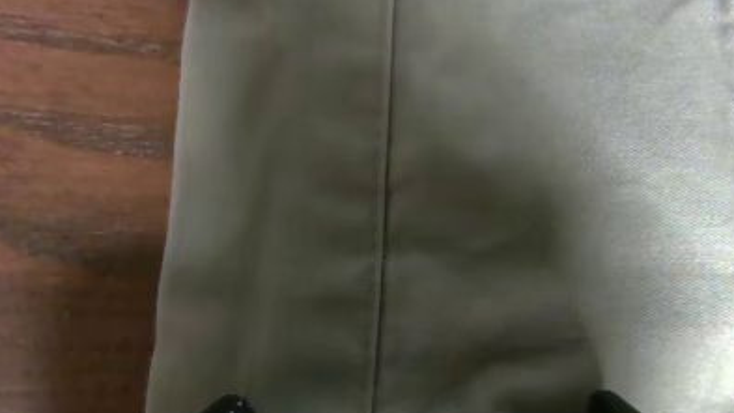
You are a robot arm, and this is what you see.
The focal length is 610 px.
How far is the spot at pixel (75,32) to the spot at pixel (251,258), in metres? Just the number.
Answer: 0.049
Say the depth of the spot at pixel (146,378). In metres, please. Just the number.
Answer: 0.099
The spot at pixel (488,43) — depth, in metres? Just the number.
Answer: 0.113
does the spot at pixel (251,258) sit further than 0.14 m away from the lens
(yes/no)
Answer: no
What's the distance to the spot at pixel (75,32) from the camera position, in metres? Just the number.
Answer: 0.106
